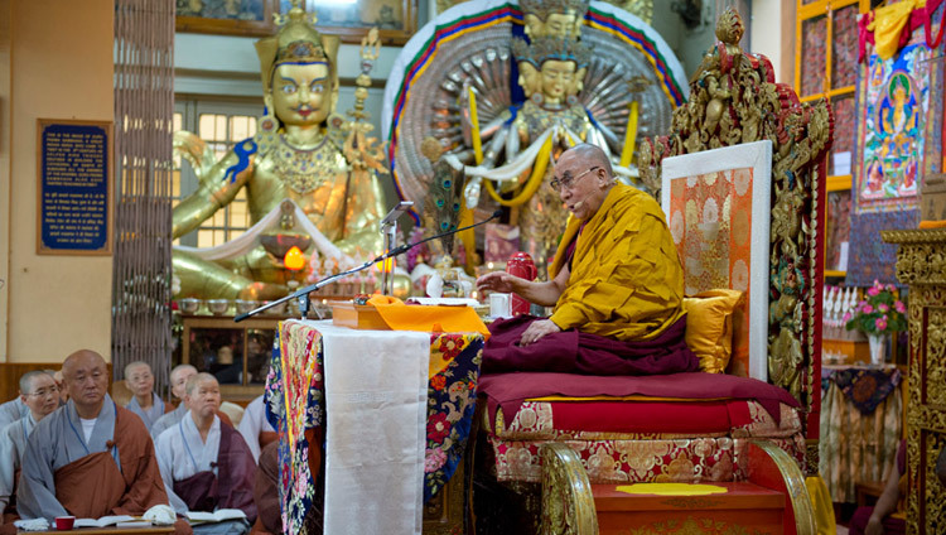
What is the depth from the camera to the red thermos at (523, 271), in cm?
480.9
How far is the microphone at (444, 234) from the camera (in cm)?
346.5
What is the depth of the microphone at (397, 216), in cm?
344.5
